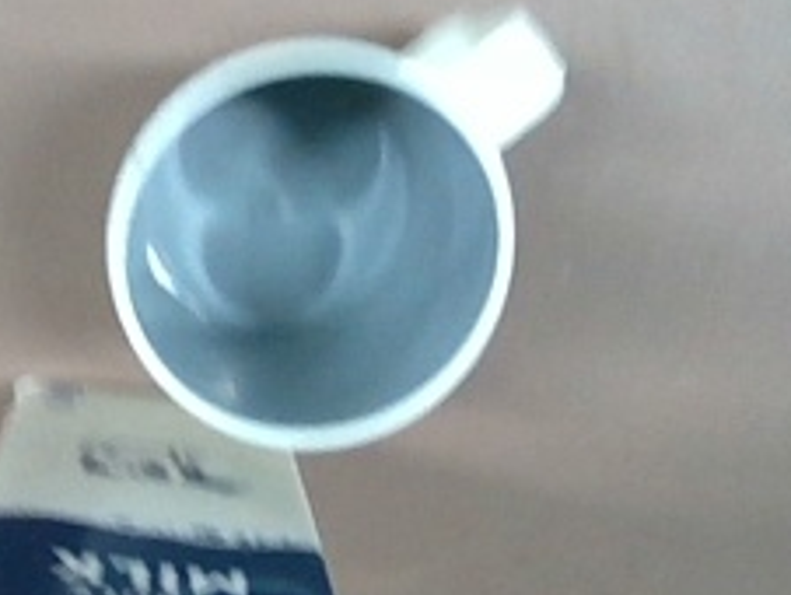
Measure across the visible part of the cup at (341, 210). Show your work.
True size ≈ 8.3 cm
Edge pixels: (317, 39), (373, 437)
Apparent size = √((373 - 317)² + (437 - 39)²) = 402 px
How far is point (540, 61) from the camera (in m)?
0.29
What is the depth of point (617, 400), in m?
0.38
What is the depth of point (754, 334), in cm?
38.0
